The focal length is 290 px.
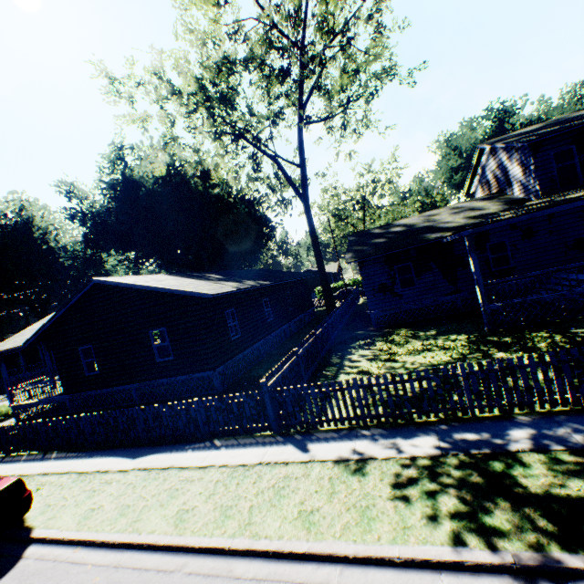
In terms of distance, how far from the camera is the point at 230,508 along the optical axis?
18.6 ft

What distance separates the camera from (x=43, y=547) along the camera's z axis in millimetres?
6070

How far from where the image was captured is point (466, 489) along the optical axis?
4742 mm

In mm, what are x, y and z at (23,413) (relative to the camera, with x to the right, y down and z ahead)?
(-16638, 7542, 18078)

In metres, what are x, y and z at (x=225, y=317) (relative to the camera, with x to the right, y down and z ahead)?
(-3.49, 1.32, 15.40)

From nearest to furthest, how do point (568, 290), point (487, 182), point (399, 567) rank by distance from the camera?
point (399, 567), point (568, 290), point (487, 182)

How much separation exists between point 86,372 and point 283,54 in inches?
953

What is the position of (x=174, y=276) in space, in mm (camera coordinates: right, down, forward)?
(-7234, -929, 18016)

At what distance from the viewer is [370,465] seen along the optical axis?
5879mm

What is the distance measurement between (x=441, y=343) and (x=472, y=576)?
32.8 ft

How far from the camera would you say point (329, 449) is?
6.79 metres

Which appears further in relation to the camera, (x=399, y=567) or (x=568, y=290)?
(x=568, y=290)

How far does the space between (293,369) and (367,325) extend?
1105 cm

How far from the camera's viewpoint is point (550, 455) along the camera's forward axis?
16.4 feet

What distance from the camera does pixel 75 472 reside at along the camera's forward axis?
8914 mm

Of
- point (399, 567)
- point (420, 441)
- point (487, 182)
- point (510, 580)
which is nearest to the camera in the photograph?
point (510, 580)

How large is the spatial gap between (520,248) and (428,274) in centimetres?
477

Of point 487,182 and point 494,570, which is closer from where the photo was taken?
point 494,570

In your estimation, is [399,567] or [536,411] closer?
[399,567]

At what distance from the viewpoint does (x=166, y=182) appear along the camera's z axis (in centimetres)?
3347

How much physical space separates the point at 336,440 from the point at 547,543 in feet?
13.4

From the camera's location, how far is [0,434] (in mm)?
12242

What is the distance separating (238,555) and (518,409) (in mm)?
6369
